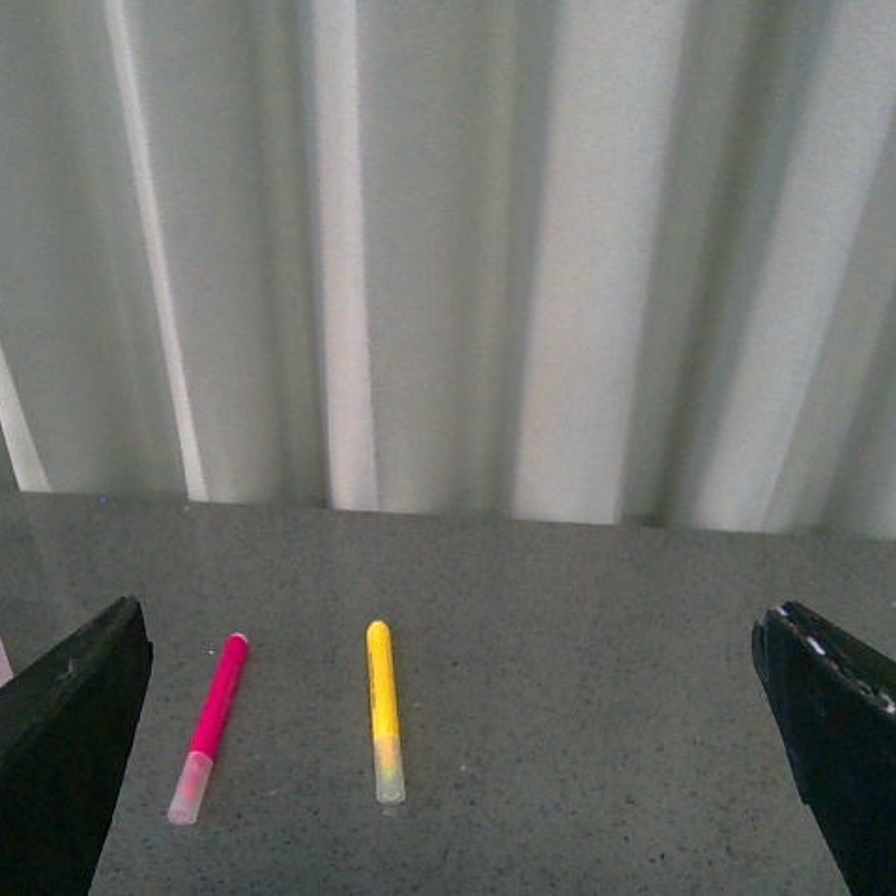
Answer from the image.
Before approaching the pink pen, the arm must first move 11 centimeters left and 29 centimeters down.
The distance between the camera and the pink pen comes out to 42 centimeters.
